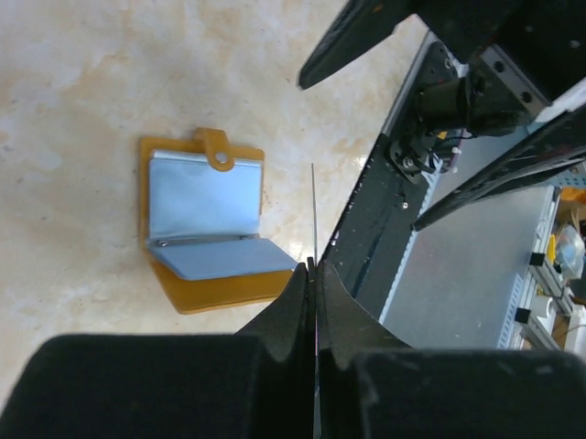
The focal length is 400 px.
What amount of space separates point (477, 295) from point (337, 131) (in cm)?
40.2

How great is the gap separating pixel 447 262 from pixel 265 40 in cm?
40.0

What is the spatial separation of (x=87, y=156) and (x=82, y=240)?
0.06 meters

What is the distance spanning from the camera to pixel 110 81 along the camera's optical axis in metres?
0.28

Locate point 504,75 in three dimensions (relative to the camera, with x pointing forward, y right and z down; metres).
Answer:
(0.185, 0.103, -0.070)

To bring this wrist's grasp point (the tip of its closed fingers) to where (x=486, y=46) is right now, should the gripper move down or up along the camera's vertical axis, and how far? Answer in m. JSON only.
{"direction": "up", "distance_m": 0.102}

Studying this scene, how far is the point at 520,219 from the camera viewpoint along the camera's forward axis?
29.40 inches

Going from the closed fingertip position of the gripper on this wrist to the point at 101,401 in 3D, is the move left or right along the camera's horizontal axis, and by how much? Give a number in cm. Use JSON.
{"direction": "left", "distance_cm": 2.4}

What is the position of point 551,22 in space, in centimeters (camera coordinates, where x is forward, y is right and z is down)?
(15.3, 10.5, -8.0)

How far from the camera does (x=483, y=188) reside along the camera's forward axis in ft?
0.50

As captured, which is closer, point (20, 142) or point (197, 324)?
point (20, 142)

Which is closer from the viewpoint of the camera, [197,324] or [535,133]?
[535,133]

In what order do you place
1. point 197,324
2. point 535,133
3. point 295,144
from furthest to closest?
point 295,144, point 197,324, point 535,133

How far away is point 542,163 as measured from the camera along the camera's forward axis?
14.3 centimetres

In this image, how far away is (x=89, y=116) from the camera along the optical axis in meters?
0.27

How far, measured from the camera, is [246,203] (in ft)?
1.10

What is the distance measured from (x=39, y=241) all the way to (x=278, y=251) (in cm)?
16.2

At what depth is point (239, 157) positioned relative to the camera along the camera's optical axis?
0.34 m

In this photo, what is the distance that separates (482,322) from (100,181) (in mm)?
623

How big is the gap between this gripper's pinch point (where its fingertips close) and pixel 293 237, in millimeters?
240

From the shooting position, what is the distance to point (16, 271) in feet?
0.81

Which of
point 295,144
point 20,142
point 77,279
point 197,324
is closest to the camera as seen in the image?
point 20,142

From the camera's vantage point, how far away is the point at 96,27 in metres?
0.27

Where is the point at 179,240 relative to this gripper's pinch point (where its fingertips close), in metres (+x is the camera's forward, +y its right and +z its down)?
(0.155, -0.094, -0.004)

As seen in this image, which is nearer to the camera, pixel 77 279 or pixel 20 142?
pixel 20 142

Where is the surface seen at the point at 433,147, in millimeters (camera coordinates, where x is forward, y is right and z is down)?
(535, 194, -99)

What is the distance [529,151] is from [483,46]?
0.07 meters
